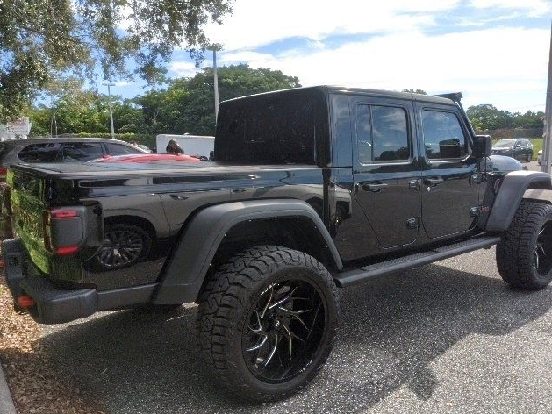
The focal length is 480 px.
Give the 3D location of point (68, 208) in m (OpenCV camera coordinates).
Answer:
(-0.93, 0.01, 2.18)

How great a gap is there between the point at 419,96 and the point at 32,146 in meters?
5.91

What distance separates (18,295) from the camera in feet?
8.58

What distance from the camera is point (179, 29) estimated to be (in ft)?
33.7

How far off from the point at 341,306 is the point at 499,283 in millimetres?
1814

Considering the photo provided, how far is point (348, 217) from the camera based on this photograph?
3.28m

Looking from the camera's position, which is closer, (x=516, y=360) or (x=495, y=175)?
(x=516, y=360)

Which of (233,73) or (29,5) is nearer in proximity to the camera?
(29,5)

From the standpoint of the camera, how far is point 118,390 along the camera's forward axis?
9.47 ft

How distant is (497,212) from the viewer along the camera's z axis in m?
4.48

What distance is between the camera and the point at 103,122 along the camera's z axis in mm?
62057

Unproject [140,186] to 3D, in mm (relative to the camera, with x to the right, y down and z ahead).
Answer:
(-661, -101, 2370)

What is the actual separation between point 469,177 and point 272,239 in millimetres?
2168

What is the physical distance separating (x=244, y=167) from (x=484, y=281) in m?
3.34

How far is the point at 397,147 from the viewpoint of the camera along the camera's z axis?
3.69 m

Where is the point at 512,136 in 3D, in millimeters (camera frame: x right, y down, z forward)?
(24266, -7238, 49435)

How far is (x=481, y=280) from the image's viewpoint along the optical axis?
5.10 meters

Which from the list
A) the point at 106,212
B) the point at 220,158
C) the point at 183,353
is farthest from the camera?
the point at 220,158

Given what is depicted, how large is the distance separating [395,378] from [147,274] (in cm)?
164

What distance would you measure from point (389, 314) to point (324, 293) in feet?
4.78

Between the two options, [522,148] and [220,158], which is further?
[522,148]

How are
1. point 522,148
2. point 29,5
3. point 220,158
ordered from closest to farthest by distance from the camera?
point 220,158 < point 29,5 < point 522,148

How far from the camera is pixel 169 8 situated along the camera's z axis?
992 cm
